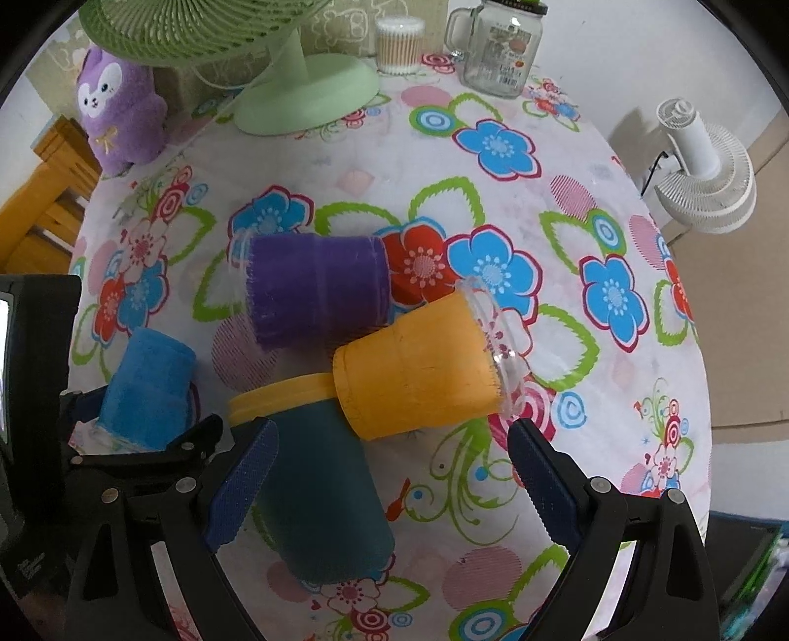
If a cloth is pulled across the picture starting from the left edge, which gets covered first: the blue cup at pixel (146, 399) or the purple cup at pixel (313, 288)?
The blue cup
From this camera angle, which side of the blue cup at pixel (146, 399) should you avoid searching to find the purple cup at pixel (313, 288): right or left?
Left
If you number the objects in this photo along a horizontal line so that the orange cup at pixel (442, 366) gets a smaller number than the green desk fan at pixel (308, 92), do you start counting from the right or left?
Right
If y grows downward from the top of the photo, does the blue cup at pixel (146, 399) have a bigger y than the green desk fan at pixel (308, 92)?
Yes
